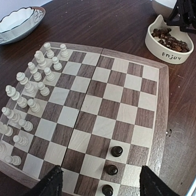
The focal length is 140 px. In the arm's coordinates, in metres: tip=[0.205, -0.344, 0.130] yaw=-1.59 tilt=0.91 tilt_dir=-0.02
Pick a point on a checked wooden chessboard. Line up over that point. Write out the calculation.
Checked wooden chessboard: at (104, 106)
Going straight down, the gripper lands at: (100, 171)
Error right in the image ≈ 0.005 m
Error up in the image ≈ 0.100 m
Image right, in the arm's axes = (cos(yaw), sin(yaw)) = (cos(-1.59), sin(-1.59)) = (-0.019, -1.000)
Image up, in the arm's axes = (-sin(yaw), cos(yaw)) = (1.000, -0.019)
Move = error right · image right + error up · image up = 0.005 · (-0.019, -1.000) + 0.100 · (1.000, -0.019) = (0.100, -0.007) m
New position = tip + move = (0.205, -0.344) + (0.100, -0.007) = (0.305, -0.351) m
Length of the move = √(0.100² + (-0.007)²) = 0.100 m
Lined up to begin with (within 0.02 m)? 0.100 ≥ 0.02, so no
